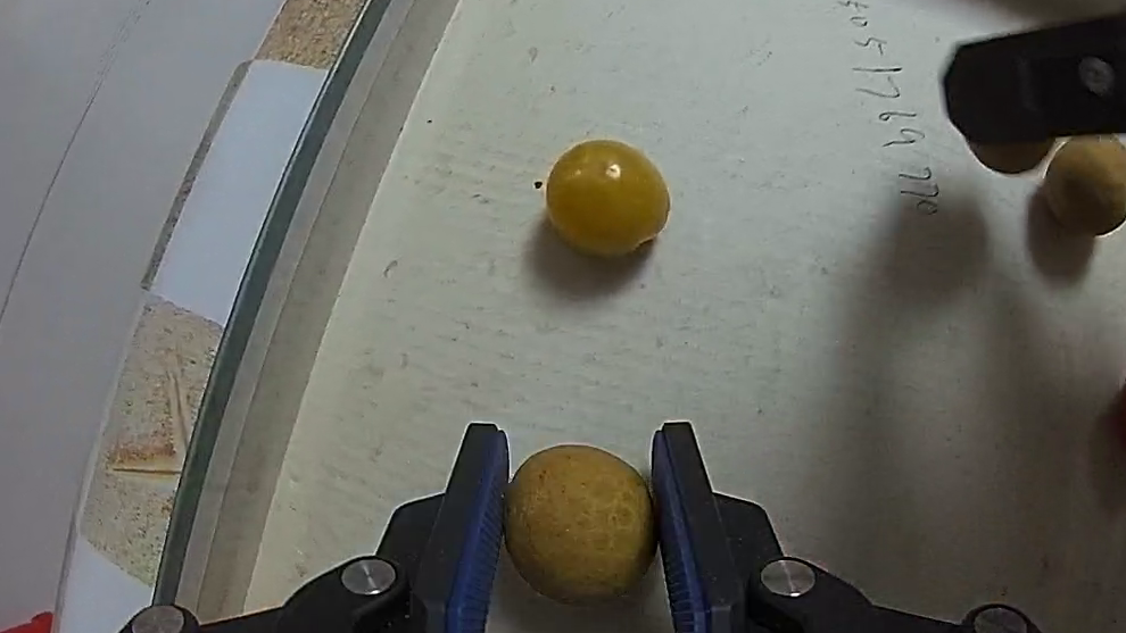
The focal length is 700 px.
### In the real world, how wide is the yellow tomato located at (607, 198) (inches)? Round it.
1 in.

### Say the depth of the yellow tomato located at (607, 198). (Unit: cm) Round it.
13 cm.

